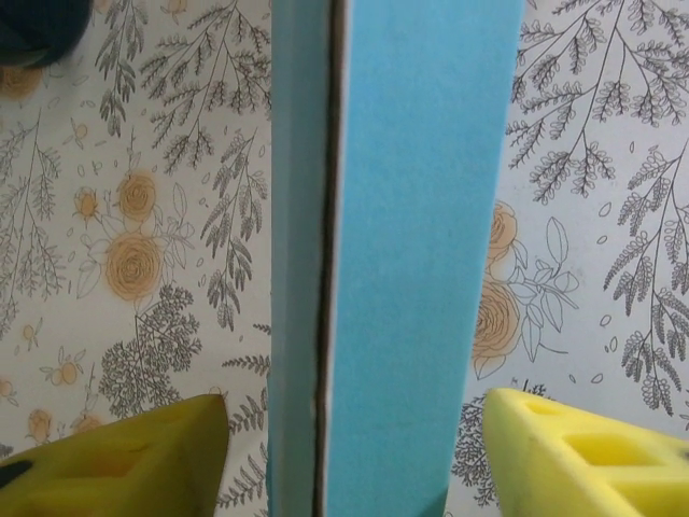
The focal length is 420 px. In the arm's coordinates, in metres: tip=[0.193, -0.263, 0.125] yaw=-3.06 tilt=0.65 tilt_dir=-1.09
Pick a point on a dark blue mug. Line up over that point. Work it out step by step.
Dark blue mug: at (39, 29)
Where the gripper would land: (422, 361)
Gap right in the image ≈ -0.218 m
Gap up in the image ≈ 0.197 m
Image right, in the arm's axes = (cos(yaw), sin(yaw)) = (cos(-3.06), sin(-3.06)) = (-0.997, -0.082)
Image up, in the arm's axes = (-sin(yaw), cos(yaw)) = (0.082, -0.997)
Move = gap right × image right + gap up × image up = -0.218 × (-0.997, -0.082) + 0.197 × (0.082, -0.997) = (0.234, -0.179) m
New position = tip + move = (0.193, -0.263) + (0.234, -0.179) = (0.427, -0.442) m
Distance to move = √(0.234² + (-0.179)²) = 0.295 m
Lined up before moving (within 0.02 m)? 0.295 ≥ 0.02, so no
